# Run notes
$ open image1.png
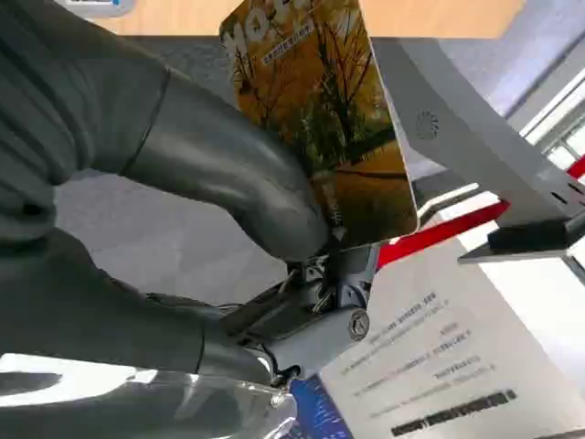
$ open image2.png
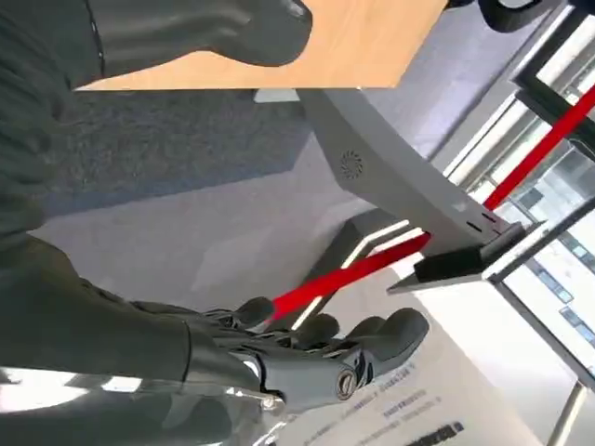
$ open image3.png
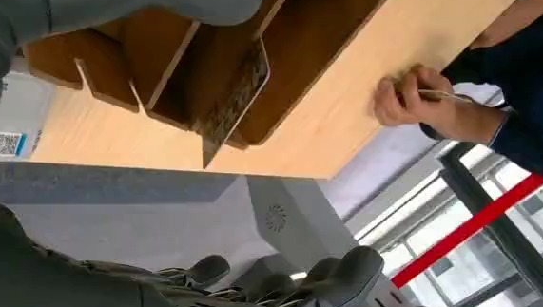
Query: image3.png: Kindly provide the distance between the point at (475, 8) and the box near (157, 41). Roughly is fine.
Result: about 45 cm
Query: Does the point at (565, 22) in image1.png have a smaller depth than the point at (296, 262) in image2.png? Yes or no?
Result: yes
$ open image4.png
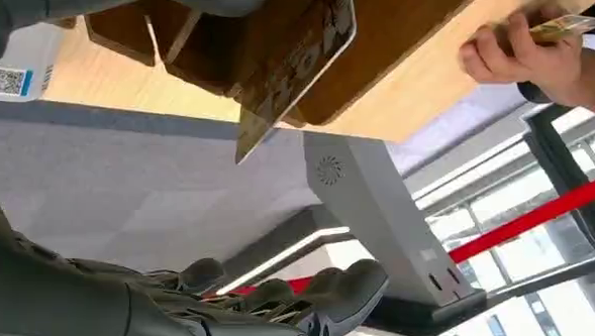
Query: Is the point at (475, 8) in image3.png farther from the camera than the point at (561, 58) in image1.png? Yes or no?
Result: no
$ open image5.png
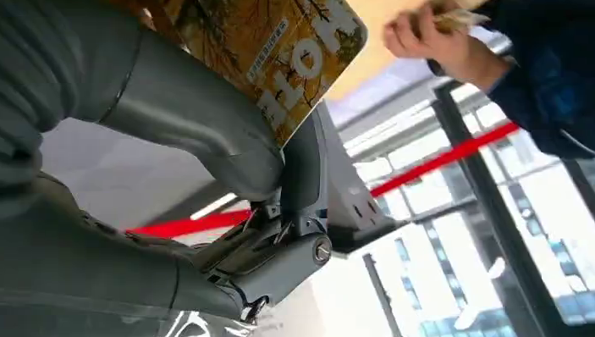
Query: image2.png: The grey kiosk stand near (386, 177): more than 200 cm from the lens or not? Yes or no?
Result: no
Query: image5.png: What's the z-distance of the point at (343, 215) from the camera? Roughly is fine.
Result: about 129 cm
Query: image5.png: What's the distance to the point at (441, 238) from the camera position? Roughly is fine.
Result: about 444 cm
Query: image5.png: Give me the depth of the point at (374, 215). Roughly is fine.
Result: about 138 cm
